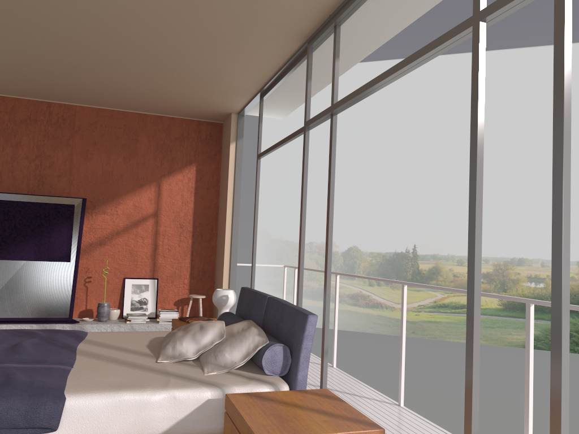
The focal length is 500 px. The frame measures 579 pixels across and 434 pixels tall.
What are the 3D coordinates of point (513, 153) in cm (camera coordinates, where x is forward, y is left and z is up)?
(2131, -950, 268)

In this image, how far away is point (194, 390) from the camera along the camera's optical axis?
260 cm

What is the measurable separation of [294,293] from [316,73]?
9.42 ft

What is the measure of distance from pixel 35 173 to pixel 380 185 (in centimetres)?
1824

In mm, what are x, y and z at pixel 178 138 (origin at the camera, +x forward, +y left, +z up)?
(7249, 1606, 1140)

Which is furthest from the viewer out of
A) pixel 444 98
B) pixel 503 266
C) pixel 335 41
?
pixel 444 98

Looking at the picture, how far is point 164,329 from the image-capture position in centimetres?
650

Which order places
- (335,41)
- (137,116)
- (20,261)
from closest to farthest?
(335,41)
(20,261)
(137,116)

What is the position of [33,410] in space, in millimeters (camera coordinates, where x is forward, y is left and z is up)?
(2308, 1178, -891)

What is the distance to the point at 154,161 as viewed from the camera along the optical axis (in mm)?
7126

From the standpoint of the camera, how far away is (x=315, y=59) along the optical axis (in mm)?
4856

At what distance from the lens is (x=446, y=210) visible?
22076 mm

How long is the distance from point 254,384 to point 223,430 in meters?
0.28

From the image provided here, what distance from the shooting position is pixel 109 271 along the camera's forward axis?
686cm

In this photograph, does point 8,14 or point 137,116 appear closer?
point 8,14

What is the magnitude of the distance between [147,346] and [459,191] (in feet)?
66.6

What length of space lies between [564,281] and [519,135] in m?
21.7

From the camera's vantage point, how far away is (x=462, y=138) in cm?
2207

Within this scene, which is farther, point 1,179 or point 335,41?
point 1,179

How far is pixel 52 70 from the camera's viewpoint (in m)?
5.51

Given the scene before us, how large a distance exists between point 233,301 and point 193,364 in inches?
60.9

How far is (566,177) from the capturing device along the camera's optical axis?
183 centimetres

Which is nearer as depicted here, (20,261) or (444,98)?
(20,261)
